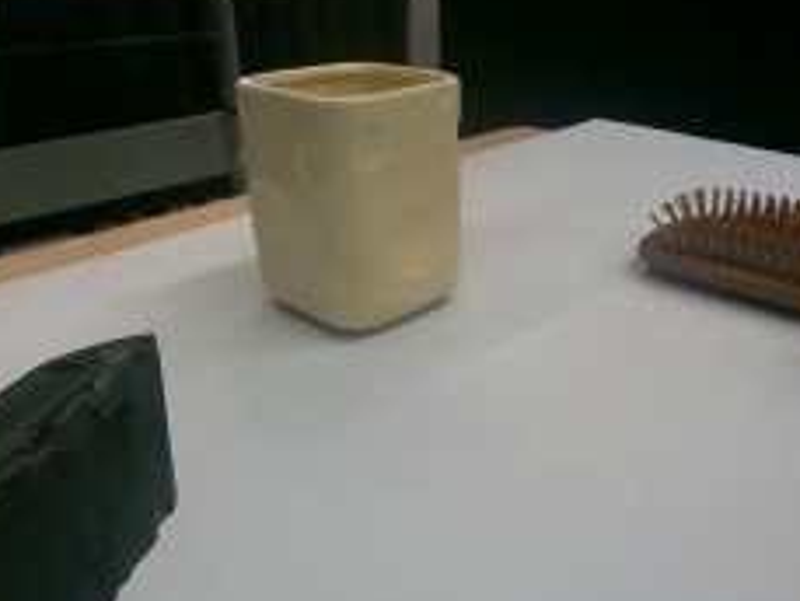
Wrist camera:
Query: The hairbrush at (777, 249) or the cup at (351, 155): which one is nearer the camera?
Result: The cup
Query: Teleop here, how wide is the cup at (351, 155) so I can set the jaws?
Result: 9.6 cm
